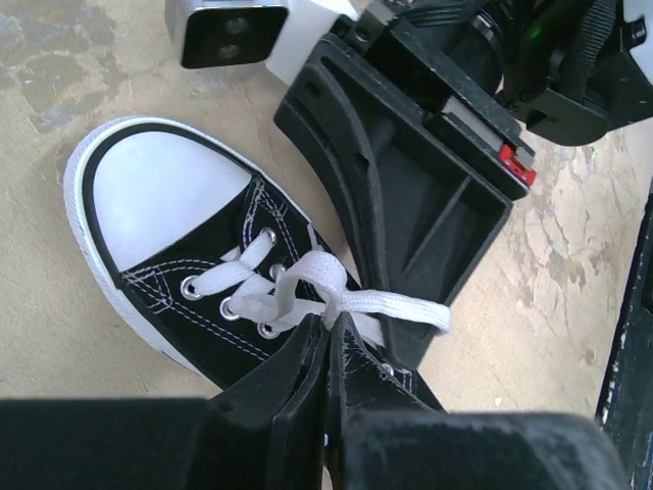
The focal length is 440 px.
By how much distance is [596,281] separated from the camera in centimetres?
35.6

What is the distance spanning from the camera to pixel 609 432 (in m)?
0.322

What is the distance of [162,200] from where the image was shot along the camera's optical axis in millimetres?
175

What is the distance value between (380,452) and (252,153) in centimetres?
22.3

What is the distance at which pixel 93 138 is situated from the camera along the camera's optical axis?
6.74 inches

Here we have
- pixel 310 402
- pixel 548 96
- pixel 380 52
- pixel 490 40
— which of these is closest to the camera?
pixel 310 402

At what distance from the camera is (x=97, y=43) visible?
0.215 meters

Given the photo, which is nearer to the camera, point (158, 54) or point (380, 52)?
point (380, 52)

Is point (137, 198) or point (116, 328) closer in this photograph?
point (137, 198)

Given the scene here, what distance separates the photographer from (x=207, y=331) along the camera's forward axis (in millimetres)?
176

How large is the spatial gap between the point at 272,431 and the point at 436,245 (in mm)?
141

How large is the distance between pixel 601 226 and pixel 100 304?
39.0 cm

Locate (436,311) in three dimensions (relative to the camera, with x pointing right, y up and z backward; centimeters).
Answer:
(4.2, -2.5, -16.4)

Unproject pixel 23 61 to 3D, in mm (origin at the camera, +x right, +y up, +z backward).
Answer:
(-132, 80, -200)

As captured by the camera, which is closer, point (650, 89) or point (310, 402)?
point (310, 402)

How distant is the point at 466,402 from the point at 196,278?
19.0cm

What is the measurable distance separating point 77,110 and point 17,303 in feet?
0.289

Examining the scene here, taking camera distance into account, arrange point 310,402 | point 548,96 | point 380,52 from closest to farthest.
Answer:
point 310,402 < point 380,52 < point 548,96

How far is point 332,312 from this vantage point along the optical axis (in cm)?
13.8

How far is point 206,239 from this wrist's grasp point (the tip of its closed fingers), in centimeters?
6.5

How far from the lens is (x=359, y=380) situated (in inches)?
3.39

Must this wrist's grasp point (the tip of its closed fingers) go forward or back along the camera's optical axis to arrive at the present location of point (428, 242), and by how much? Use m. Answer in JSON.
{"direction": "forward", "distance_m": 0.023}

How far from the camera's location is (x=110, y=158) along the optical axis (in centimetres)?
17.2

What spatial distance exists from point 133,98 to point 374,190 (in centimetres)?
13.3

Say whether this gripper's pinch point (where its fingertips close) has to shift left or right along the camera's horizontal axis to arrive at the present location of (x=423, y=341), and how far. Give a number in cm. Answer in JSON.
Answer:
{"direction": "right", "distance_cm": 3.6}

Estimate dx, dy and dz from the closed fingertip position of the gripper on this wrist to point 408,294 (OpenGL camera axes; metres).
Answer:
(0.030, 0.007, -0.021)

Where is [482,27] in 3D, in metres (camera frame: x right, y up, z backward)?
(0.067, 0.094, -0.185)
